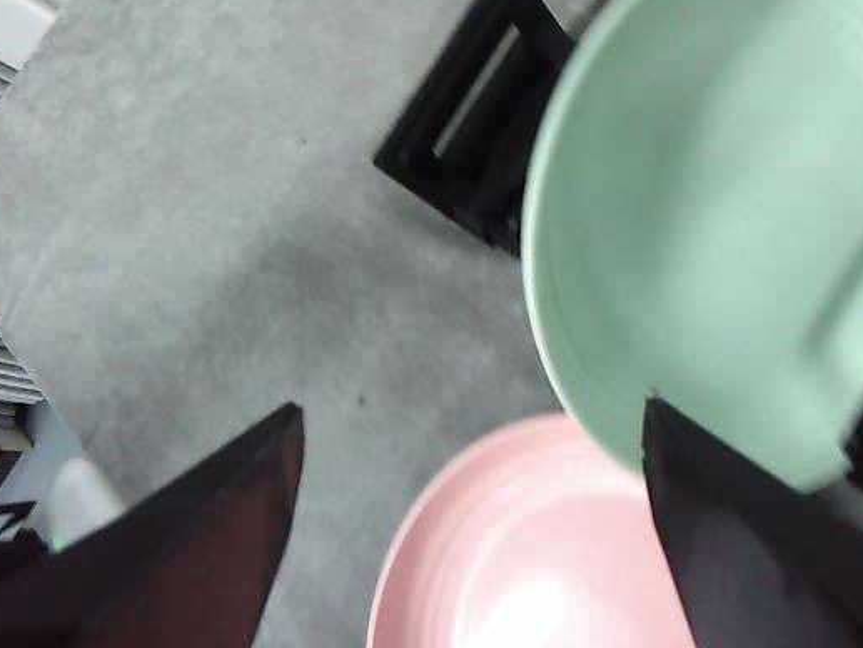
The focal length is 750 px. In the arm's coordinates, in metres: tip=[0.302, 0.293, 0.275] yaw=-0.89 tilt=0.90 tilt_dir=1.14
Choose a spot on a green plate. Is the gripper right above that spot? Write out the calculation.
Green plate: pixel (758, 184)
Spot straight below the gripper: (745, 517)
Error right in the picture ≈ 0.035 m
Error up in the picture ≈ 0.110 m
Picture right, in the arm's axes = (cos(yaw), sin(yaw)) = (cos(-0.89), sin(-0.89)) = (0.629, -0.777)
Picture up, in the arm's axes = (-sin(yaw), cos(yaw)) = (0.777, 0.629)
Move = error right × picture right + error up × picture up = 0.035 × (0.629, -0.777) + 0.110 × (0.777, 0.629) = (0.107, 0.042) m
Goal = tip + move = (0.302, 0.293) + (0.107, 0.042) = (0.409, 0.335) m
Distance to move = √(0.107² + 0.042²) = 0.115 m
Lined up (within 0.02 m)? 0.115 ≥ 0.02, so no
